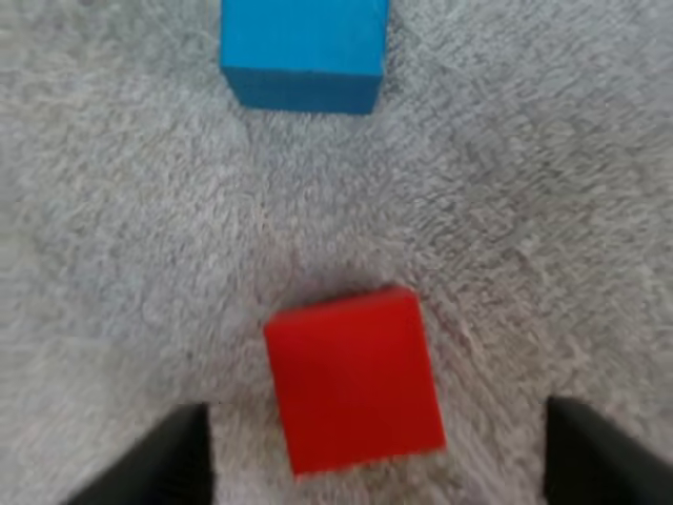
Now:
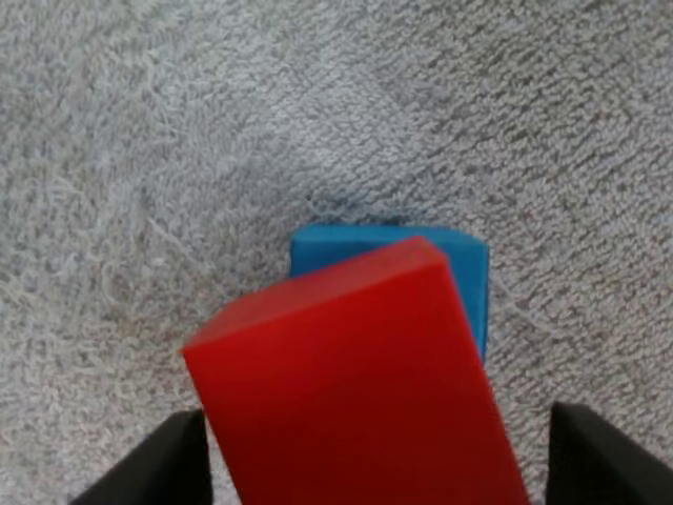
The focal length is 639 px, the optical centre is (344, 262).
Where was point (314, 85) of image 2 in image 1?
out of view
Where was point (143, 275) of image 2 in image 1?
[104, 17]
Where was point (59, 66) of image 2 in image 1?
out of view
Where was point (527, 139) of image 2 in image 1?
out of view
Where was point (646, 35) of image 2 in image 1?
out of view
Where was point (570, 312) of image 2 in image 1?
[473, 60]
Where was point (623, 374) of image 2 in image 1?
[519, 114]
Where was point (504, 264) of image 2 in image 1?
[416, 16]
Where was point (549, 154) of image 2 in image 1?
out of view
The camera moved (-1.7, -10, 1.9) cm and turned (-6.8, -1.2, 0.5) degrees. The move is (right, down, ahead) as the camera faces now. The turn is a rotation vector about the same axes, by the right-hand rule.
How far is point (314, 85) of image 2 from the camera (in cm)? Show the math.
Same point in image 1: out of view, so can't triangulate
Depth by eye: about 16.4 cm
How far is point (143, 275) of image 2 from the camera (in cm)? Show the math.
Same point in image 1: (104, 17)
Lens distortion: small
Without the rotation = (104, 17) rotated by (6.8, 1.2, -0.5) degrees = (104, -70)
Shift in y = -70 - 275 = -345 px
Pixels from centre = -70 - 262 = -332 px
Depth = (focal length * move down - pixels from centre * move ahead) / shift = (639 * (-10) - (-332) * 1.9) / (-345) = (-6390 - (-630.8)) / (-345) = -5759.2 / (-345) = 16.7 cm
